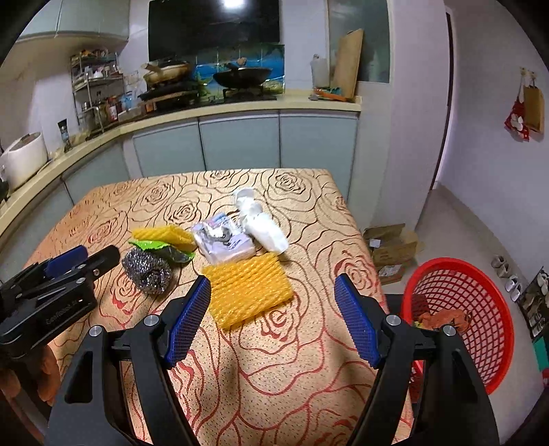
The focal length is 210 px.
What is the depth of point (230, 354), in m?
0.15
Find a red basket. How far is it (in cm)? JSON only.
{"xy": [448, 284], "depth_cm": 23.1}
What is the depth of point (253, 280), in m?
0.20
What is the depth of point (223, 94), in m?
1.00
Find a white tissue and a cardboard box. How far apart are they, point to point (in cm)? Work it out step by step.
White tissue: pixel (256, 223), depth ≈ 22.6 cm
Cardboard box: pixel (393, 245), depth ≈ 90.4 cm
Gap across the image ≈ 61.2 cm
Depth gap = 90.4 - 22.6 = 67.8 cm
Distance = √(gap across the image² + depth gap²) = √(61.2² + 67.8²) = 91.3 cm
